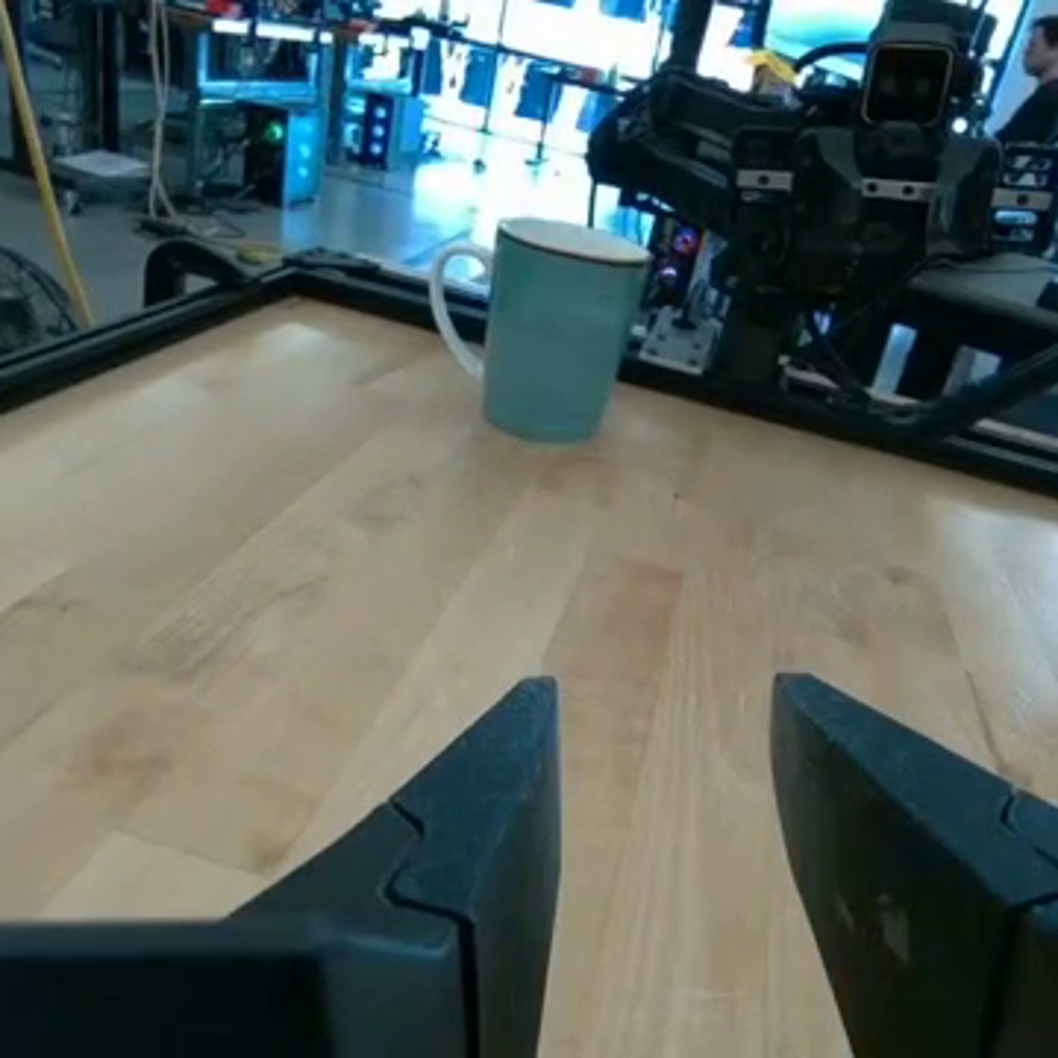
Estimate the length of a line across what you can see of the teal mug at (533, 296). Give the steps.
Physical span ~ 12.6 cm
Endpoints: (501, 426), (552, 221)
Apparent span = sqrt((552 - 501)**2 + (426 - 221)**2) = 211 px
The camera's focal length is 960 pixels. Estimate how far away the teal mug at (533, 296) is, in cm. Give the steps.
Distance from the camera = focal length * physical span / apparent span = 960 * 12.6 / 211 = 57.3 cm
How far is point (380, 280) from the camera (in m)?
0.799
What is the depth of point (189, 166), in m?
4.651
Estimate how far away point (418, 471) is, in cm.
51.8
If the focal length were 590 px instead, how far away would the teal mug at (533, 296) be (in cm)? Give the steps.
Distance from the camera = focal length * physical span / apparent span = 590 * 12.6 / 211 = 35.2 cm
